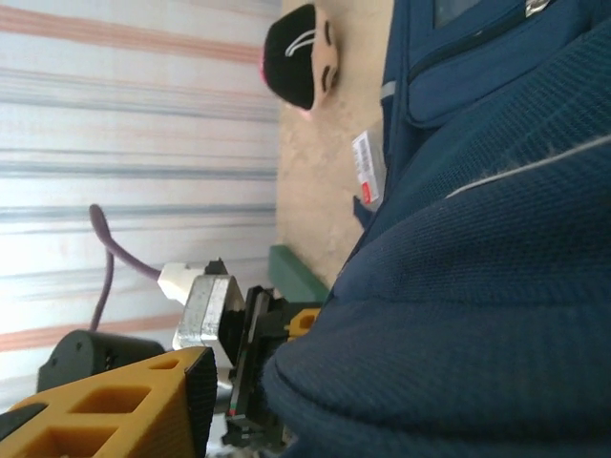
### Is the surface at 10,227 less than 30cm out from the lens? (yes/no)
no

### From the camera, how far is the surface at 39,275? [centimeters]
about 63.8cm

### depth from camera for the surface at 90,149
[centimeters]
about 62.5cm

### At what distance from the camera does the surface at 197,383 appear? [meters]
about 0.080m

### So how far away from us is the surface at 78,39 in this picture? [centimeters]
about 58.6cm

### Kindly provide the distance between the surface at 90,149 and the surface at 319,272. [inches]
about 17.3in

